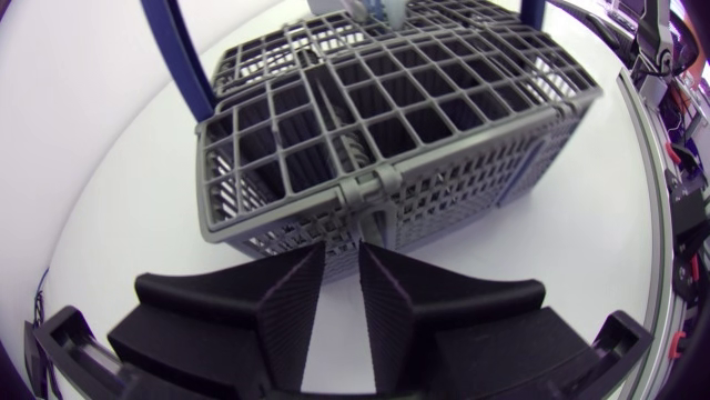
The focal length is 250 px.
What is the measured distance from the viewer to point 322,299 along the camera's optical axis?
169mm

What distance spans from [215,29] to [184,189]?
477 millimetres

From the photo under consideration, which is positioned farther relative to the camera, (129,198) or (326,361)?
(129,198)

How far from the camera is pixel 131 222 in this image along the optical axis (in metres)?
0.241

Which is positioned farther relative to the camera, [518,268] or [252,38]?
[252,38]

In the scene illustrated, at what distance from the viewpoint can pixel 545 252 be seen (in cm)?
15.1

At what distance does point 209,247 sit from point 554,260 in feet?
0.998

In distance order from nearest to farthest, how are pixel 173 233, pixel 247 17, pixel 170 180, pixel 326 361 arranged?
pixel 326 361
pixel 173 233
pixel 170 180
pixel 247 17

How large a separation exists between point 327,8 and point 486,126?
0.462 m

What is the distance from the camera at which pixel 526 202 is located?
17.7 cm

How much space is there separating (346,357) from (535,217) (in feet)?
0.612

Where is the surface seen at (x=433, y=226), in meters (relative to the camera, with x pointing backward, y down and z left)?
(-0.156, 0.029, -0.058)

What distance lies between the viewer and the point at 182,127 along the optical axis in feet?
1.053

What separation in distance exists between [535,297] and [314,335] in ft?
0.519

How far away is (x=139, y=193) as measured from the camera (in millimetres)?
266

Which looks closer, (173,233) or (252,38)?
(173,233)

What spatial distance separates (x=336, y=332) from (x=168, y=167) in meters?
0.292

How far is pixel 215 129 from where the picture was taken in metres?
0.120

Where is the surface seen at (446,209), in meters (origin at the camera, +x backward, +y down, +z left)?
(-0.137, 0.016, -0.059)

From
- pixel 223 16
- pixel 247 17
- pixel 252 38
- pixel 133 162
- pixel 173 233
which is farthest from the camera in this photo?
pixel 247 17

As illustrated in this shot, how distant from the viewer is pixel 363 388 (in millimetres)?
129

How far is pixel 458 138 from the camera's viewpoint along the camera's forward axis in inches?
3.60

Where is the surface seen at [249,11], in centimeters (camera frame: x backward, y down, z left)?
(-54.0, -46.5, 26.2)
